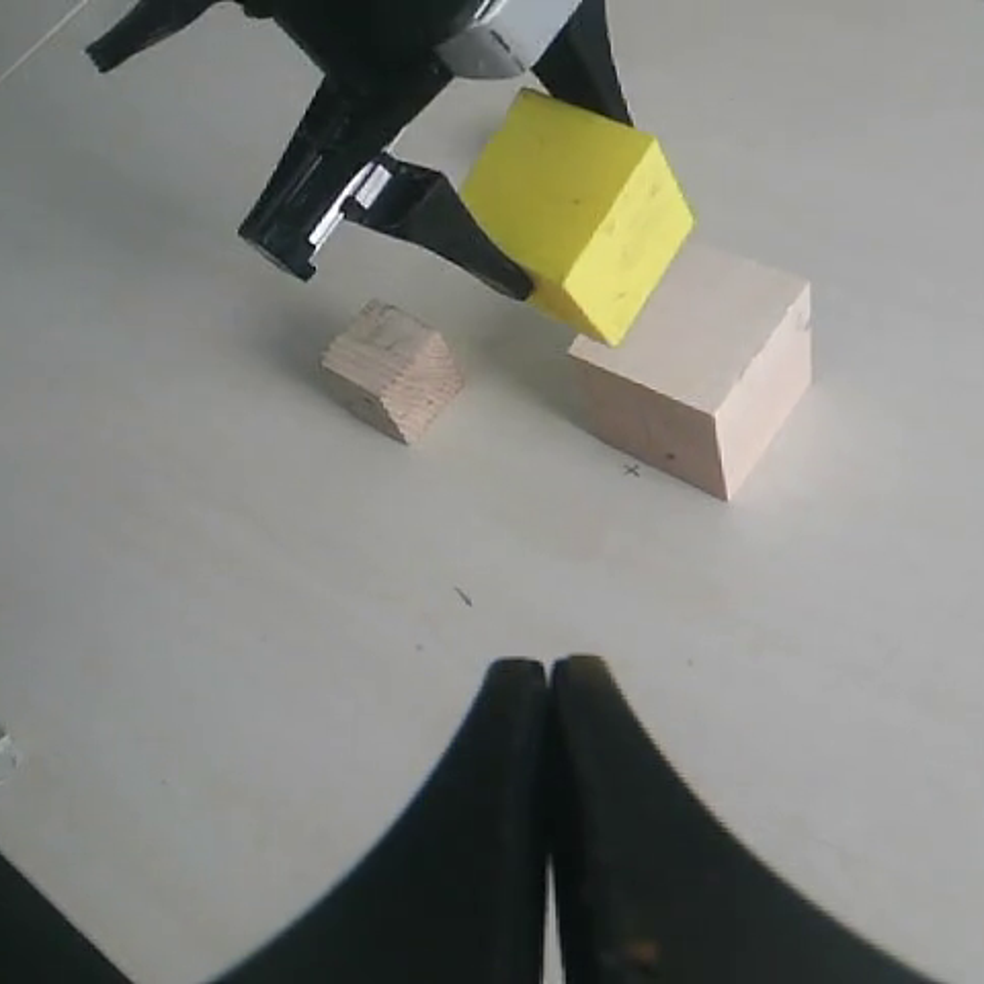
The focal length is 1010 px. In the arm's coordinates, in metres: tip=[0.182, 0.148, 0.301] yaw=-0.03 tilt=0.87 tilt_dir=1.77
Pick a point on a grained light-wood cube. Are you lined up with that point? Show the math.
Grained light-wood cube: at (390, 370)
Going straight down, the gripper lands at: (737, 911)
Gap right in the picture ≈ -0.153 m
Gap up in the picture ≈ 0.254 m
Picture right, in the arm's axes = (cos(yaw), sin(yaw)) = (cos(-0.03), sin(-0.03)) = (1.000, -0.030)
Picture up, in the arm's axes = (-sin(yaw), cos(yaw)) = (0.030, 1.000)
Move = gap right × picture right + gap up × picture up = -0.153 × (1.000, -0.030) + 0.254 × (0.030, 1.000) = (-0.145, 0.259) m
New position = tip + move = (0.182, 0.148) + (-0.145, 0.259) = (0.037, 0.407) m
Distance to move = √((-0.145)² + 0.259²) = 0.297 m
Lined up (within 0.02 m)? 0.297 ≥ 0.02, so no
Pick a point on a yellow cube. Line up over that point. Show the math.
Yellow cube: at (577, 195)
Going straight down, the gripper lands at: (737, 911)
Gap right in the picture ≈ -0.027 m
Gap up in the picture ≈ 0.226 m
Picture right, in the arm's axes = (cos(yaw), sin(yaw)) = (cos(-0.03), sin(-0.03)) = (1.000, -0.030)
Picture up, in the arm's axes = (-sin(yaw), cos(yaw)) = (0.030, 1.000)
Move = gap right × picture right + gap up × picture up = -0.027 × (1.000, -0.030) + 0.226 × (0.030, 1.000) = (-0.020, 0.227) m
New position = tip + move = (0.182, 0.148) + (-0.020, 0.227) = (0.162, 0.375) m
Distance to move = √((-0.020)² + 0.227²) = 0.228 m
Lined up before the move (within 0.02 m)? 0.228 ≥ 0.02, so no
